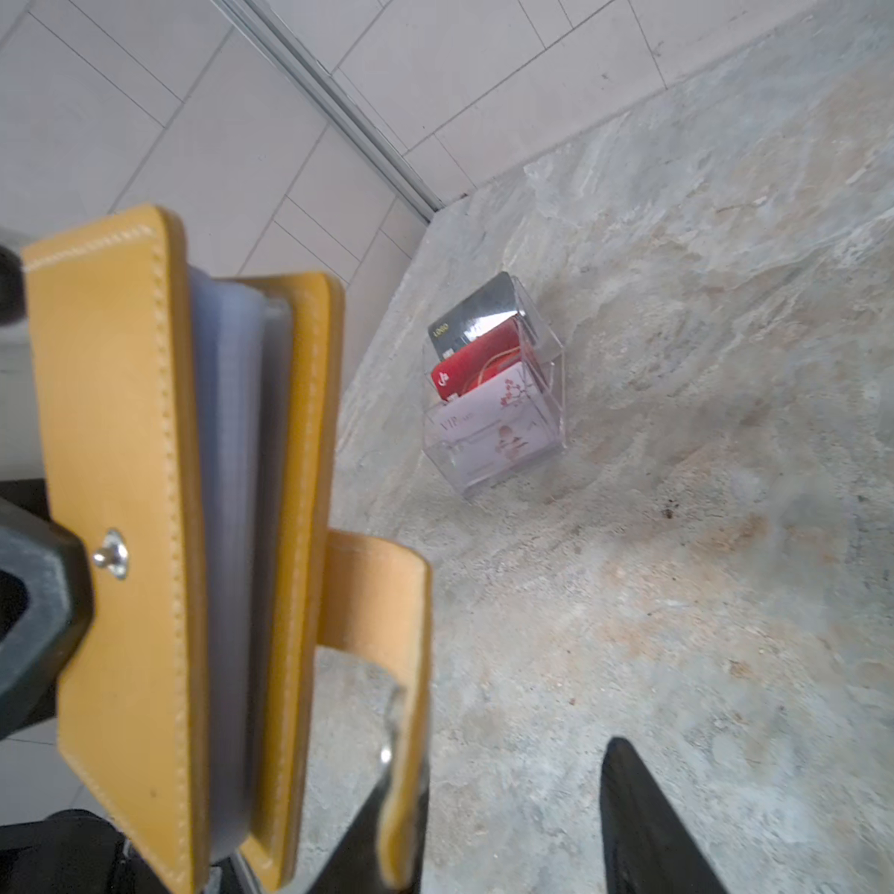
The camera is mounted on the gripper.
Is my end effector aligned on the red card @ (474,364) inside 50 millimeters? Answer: yes
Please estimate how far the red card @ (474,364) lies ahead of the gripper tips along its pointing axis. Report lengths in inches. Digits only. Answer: 12.7
